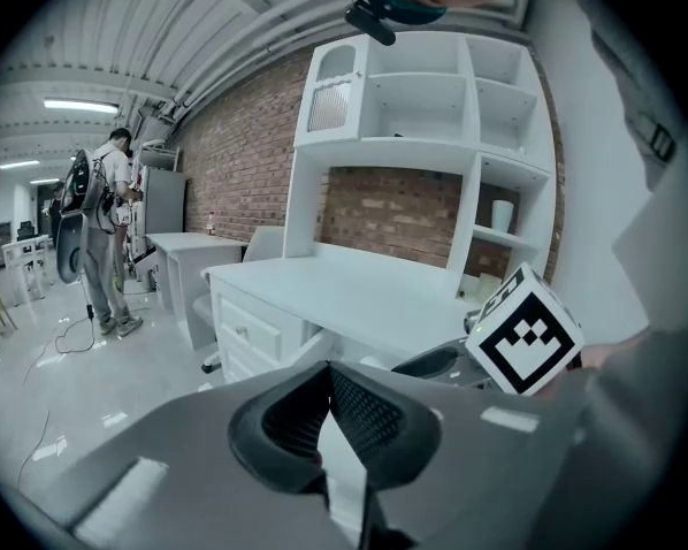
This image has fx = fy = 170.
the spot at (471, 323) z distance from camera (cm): 14.7
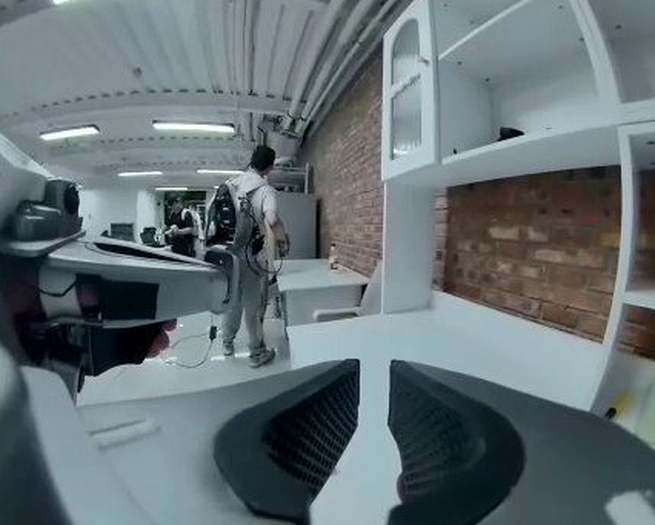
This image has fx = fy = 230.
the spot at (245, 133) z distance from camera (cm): 416.3
